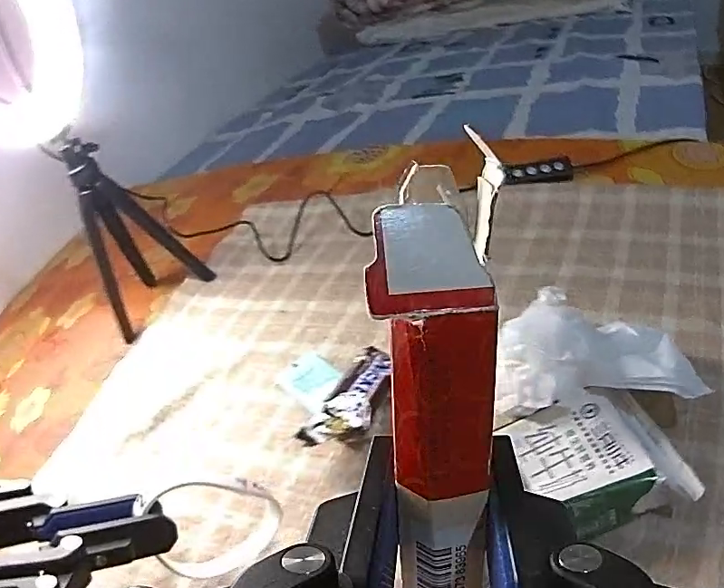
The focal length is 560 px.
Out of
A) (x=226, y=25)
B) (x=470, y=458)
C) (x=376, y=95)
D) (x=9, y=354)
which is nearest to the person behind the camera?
(x=470, y=458)

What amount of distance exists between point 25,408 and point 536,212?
566 mm

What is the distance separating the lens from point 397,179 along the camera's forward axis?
61.2cm

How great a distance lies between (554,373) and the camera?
24.5 cm

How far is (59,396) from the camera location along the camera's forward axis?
51.7 centimetres

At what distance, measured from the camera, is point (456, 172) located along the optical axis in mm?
574

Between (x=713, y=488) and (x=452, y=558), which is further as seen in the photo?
(x=713, y=488)

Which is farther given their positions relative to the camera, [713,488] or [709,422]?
[709,422]

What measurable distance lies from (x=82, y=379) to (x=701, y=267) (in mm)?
571

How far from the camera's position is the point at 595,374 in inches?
9.86

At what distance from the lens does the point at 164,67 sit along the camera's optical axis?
1.065m

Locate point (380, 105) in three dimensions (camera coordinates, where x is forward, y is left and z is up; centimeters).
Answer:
(92.0, -2.5, 32.3)

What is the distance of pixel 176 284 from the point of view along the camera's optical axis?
0.599 meters

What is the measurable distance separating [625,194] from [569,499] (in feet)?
0.999

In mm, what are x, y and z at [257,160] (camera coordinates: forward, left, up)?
(910, 178, 222)

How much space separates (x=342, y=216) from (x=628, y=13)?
935 mm

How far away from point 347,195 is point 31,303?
1.808 feet

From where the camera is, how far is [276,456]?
1.138 feet

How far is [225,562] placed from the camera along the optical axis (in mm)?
295

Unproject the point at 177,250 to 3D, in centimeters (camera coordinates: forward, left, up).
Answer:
(54.7, 19.0, 4.4)

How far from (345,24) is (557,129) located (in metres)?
0.909

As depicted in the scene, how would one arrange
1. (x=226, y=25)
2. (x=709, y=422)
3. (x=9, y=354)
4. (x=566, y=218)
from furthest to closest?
(x=226, y=25)
(x=9, y=354)
(x=566, y=218)
(x=709, y=422)

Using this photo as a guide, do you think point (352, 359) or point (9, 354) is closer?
point (352, 359)
